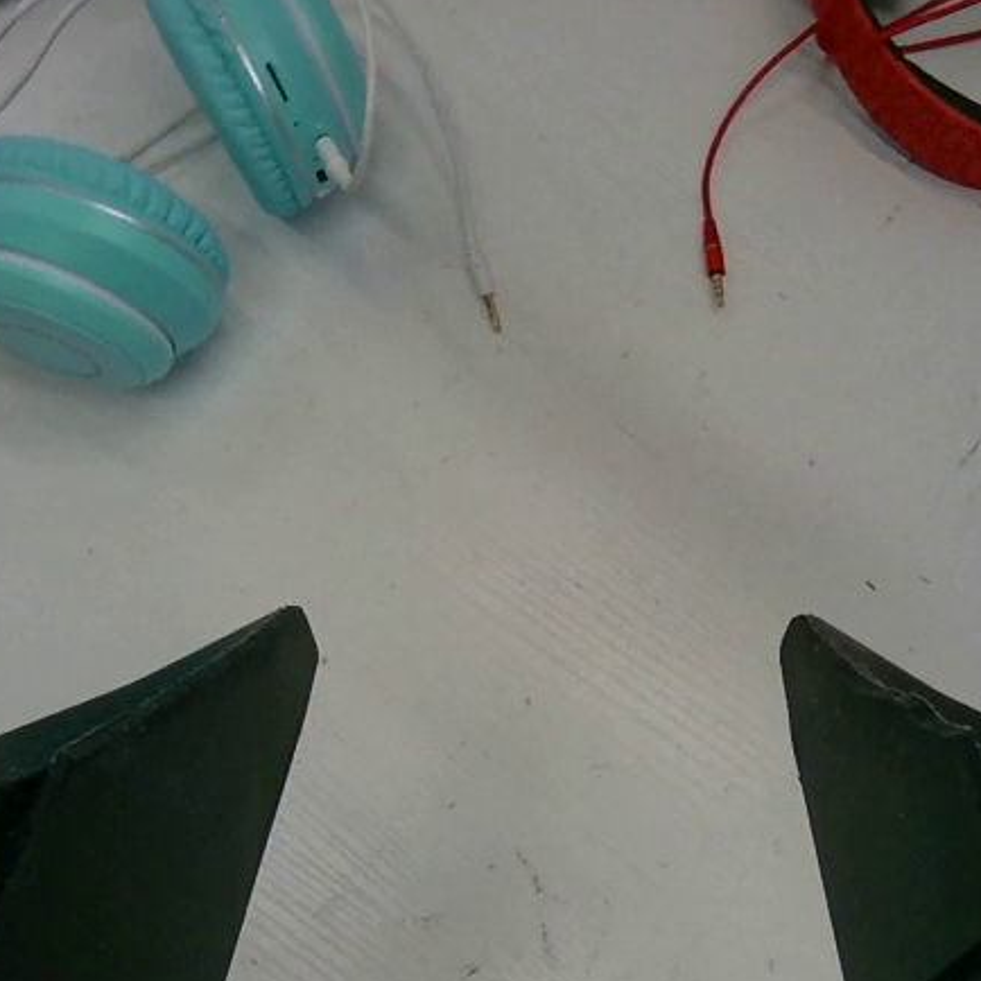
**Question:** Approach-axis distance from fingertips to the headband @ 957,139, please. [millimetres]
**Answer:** 256 millimetres

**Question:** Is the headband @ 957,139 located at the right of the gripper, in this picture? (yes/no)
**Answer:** yes

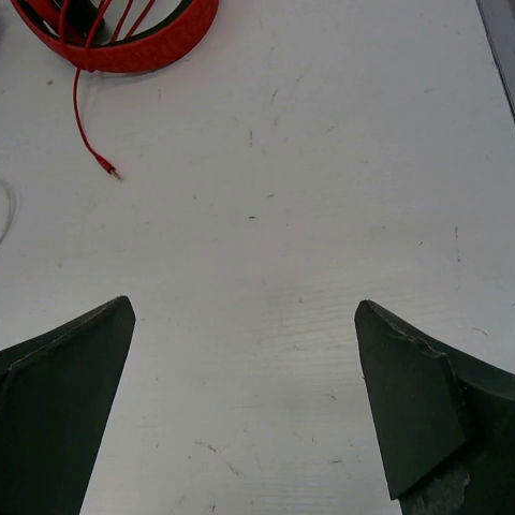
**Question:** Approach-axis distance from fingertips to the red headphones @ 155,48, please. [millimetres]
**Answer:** 286 millimetres

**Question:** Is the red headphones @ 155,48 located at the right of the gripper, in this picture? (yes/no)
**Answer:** no

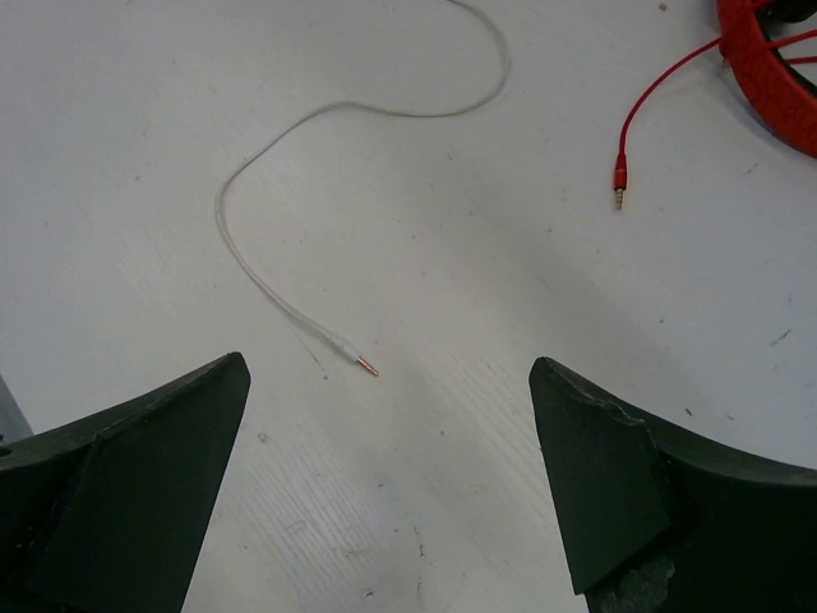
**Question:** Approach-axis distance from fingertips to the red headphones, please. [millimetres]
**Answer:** 193 millimetres

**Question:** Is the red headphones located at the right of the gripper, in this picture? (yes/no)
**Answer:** yes

